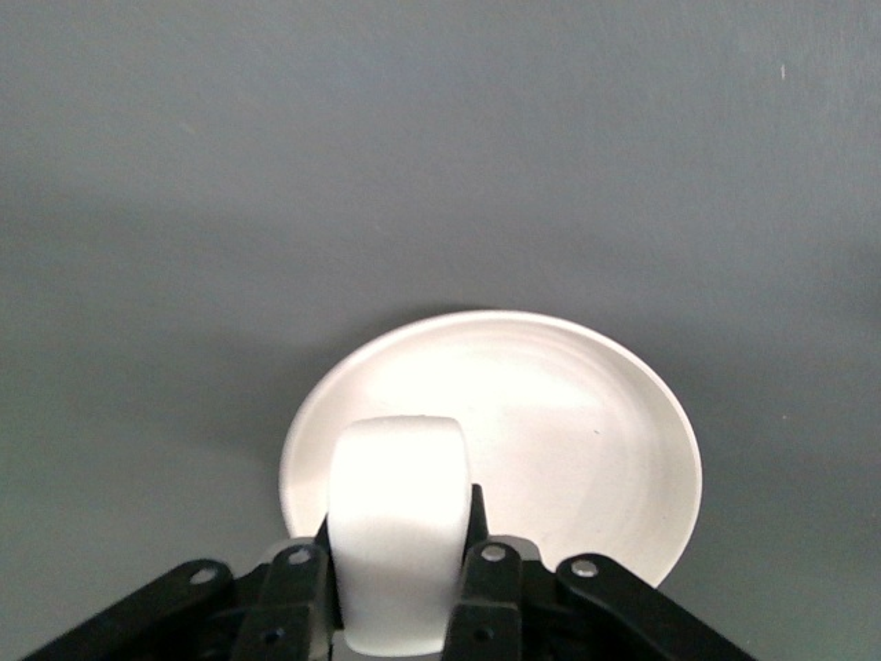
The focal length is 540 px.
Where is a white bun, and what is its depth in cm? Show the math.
Location: (398, 529)
Edge pixels: (328, 536), (467, 536)
Apparent size = 467 - 328 = 139 px
Physical size ~ 3.3 cm
Distance = focal length * physical size / apparent size = 540 * 3.3 / 139 = 12.8 cm
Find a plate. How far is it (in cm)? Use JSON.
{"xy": [565, 441], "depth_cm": 27.3}
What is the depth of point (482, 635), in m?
0.087
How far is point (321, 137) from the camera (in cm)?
22.2
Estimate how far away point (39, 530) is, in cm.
30.4
